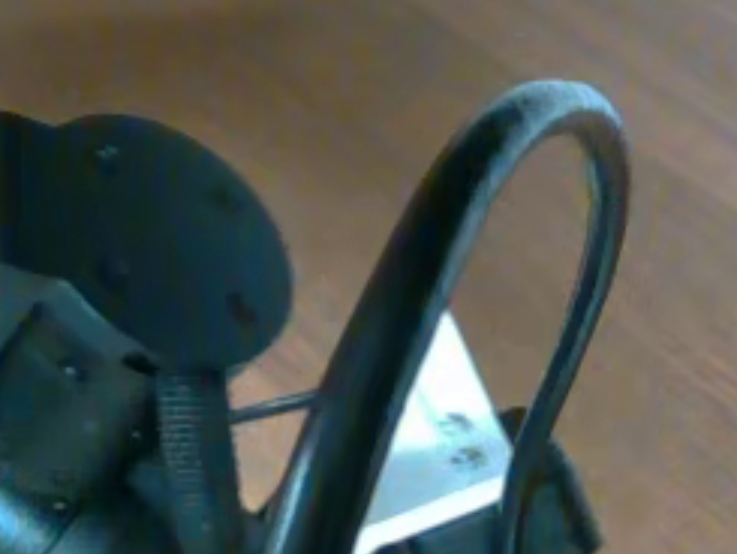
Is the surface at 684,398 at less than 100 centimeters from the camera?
Yes.
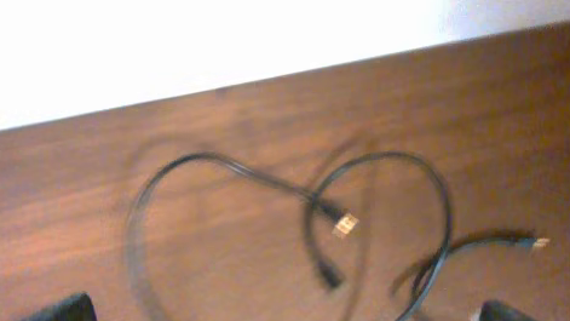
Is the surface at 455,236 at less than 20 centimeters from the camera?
No.
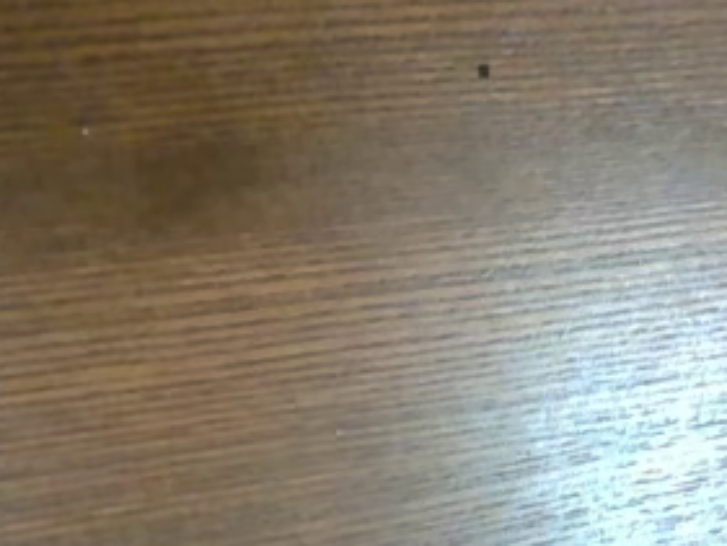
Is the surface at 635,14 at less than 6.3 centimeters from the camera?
No.
